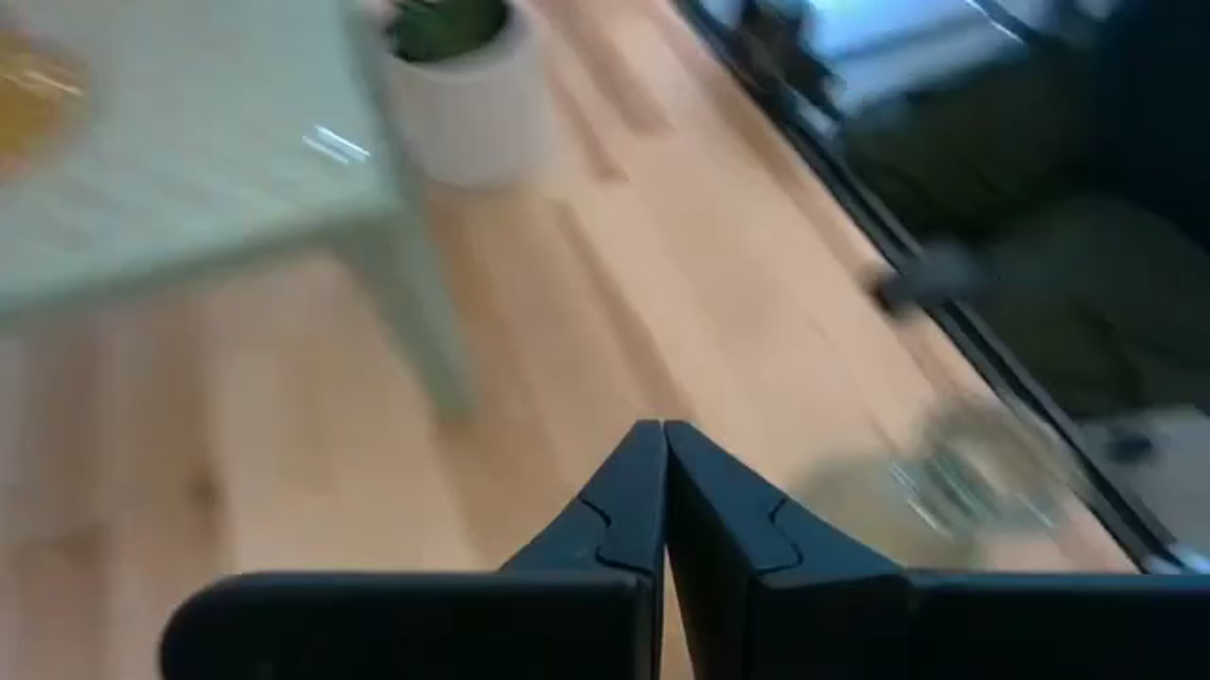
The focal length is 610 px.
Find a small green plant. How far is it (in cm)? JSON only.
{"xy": [443, 31], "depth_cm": 29.0}
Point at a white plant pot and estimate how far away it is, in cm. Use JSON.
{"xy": [467, 97], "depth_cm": 29.7}
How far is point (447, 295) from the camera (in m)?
0.313
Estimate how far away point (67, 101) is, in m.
0.185
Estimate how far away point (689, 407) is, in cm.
28.0
